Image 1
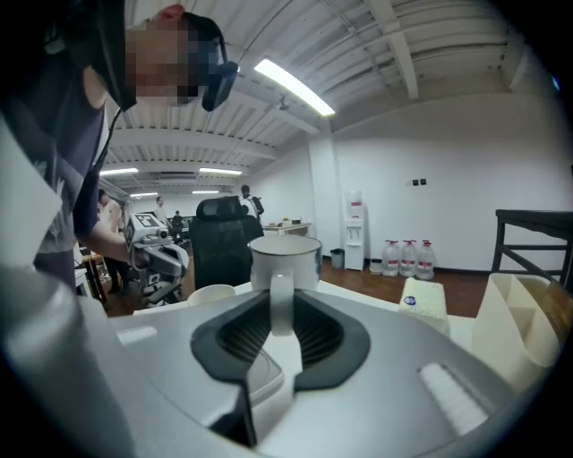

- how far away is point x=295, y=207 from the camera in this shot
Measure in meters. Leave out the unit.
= 3.07
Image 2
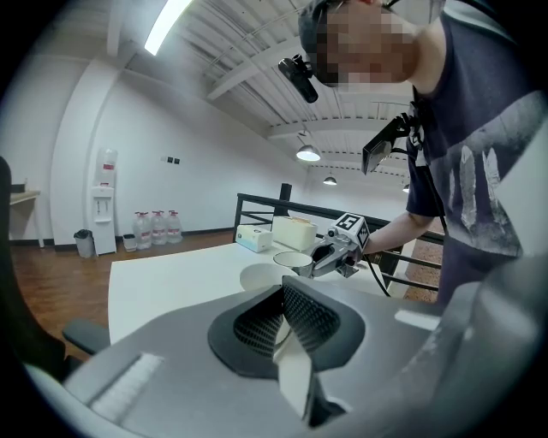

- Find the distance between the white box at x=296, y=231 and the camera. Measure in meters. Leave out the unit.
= 0.57
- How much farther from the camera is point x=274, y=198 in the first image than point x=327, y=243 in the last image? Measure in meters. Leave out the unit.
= 3.24
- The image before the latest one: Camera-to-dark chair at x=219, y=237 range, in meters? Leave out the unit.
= 0.80
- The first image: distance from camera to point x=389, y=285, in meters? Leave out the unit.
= 1.36
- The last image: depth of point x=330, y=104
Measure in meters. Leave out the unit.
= 1.70
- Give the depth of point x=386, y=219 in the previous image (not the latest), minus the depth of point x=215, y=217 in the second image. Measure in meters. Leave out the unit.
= -0.68
